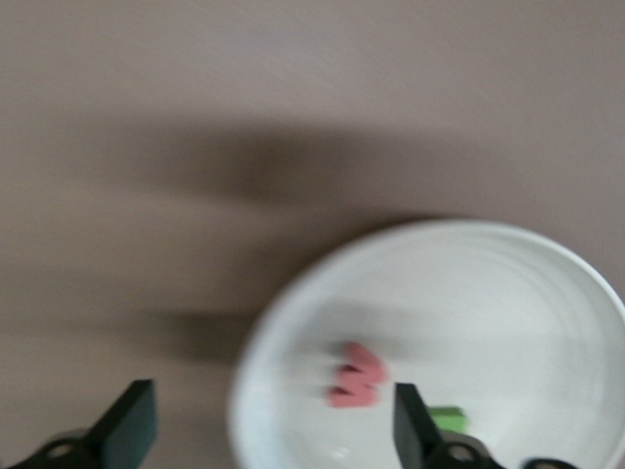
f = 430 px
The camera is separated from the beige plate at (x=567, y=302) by 7.9 inches.
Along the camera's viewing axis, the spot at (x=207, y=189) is 7.6 inches out.
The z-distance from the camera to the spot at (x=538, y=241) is 7.2 inches.
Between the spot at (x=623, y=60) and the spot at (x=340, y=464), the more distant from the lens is the spot at (x=340, y=464).
